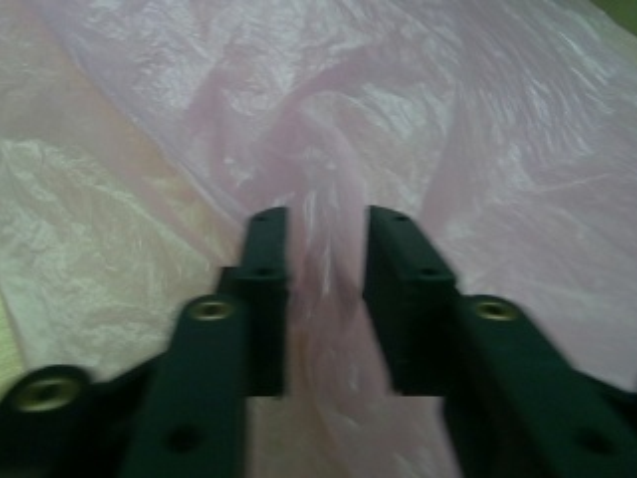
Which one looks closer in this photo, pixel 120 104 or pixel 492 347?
pixel 492 347

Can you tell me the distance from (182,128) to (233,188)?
0.032 m

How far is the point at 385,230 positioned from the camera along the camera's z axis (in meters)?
0.095

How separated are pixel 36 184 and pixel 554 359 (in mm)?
135

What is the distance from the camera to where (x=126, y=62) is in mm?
159

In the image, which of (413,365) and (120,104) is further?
(120,104)

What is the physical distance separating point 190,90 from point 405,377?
12.9 cm

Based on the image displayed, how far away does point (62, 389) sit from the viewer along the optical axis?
0.058m

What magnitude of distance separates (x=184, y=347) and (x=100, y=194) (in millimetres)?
83

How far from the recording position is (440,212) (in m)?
0.154

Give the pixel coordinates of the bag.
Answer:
[468,140]

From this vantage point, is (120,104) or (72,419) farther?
(120,104)

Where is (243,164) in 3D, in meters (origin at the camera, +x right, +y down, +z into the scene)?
(-0.025, -0.025, 0.144)

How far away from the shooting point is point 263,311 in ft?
0.258

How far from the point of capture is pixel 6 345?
0.102 m

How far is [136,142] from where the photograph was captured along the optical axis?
0.140 meters

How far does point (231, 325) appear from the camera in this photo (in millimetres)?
68

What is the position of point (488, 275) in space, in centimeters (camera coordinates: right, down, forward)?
(5.5, 1.2, 14.2)
